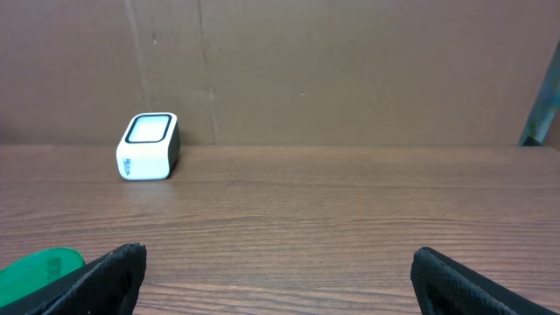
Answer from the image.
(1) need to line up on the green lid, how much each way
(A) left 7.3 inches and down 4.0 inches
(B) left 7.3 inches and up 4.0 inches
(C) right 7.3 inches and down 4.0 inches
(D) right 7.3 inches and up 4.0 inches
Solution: (A) left 7.3 inches and down 4.0 inches
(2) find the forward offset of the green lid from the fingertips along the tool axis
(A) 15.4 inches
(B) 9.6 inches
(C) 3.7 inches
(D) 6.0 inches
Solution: (C) 3.7 inches
